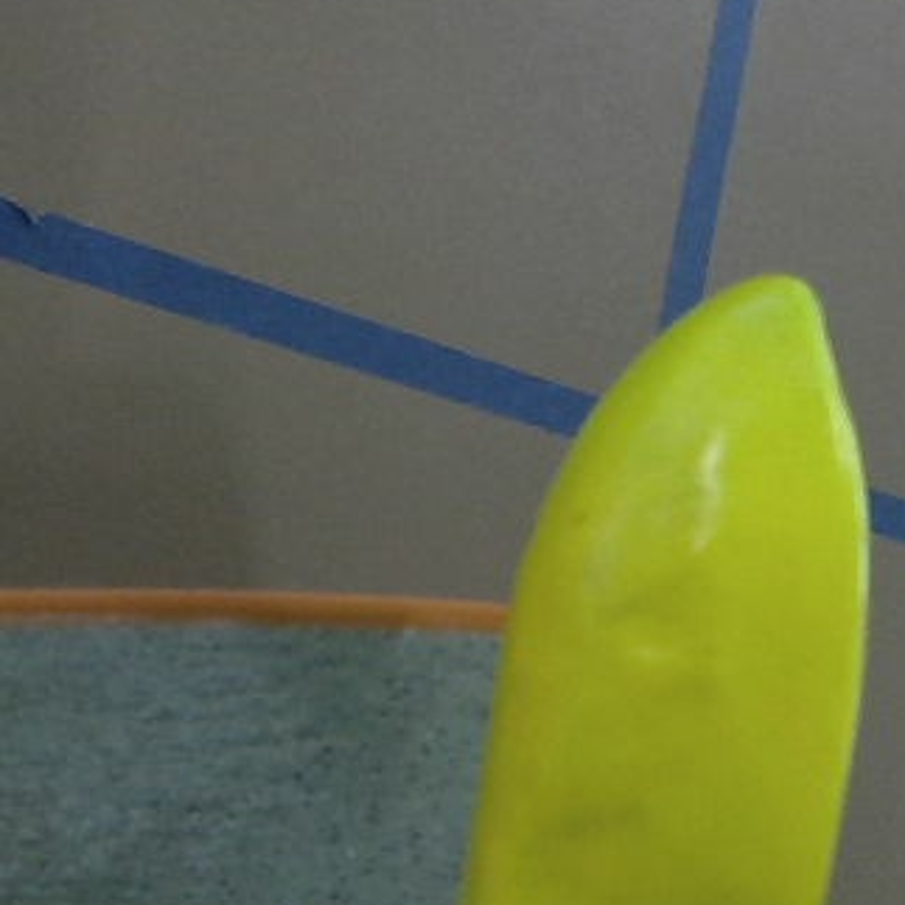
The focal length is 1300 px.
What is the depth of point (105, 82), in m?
0.23
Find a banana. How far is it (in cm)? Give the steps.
Pixel: (676, 704)
Edges: (508, 637), (859, 697)
Size in pixels = √((859 - 508)² + (697 - 637)²) = 356 px
Real size ≈ 3.7 cm
Depth = focal length · real size / size in pixels = 1300 · 3.7 / 356 = 13.5 cm
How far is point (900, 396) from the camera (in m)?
0.32
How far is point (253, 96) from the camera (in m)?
0.24
